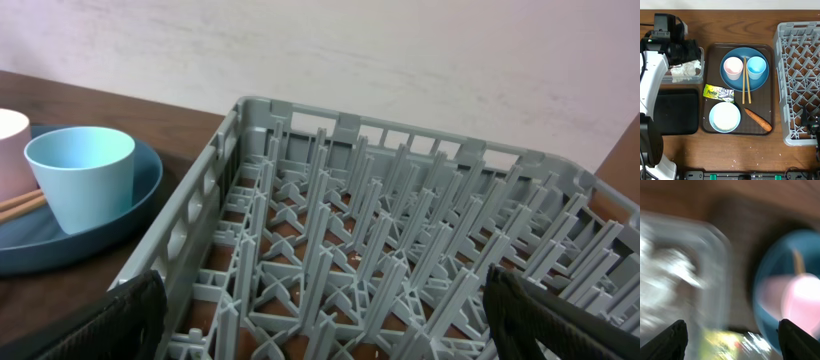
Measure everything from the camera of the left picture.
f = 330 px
Between the rack at (399,261) and the light blue cup at (85,175), the end effector is closest to the rack.
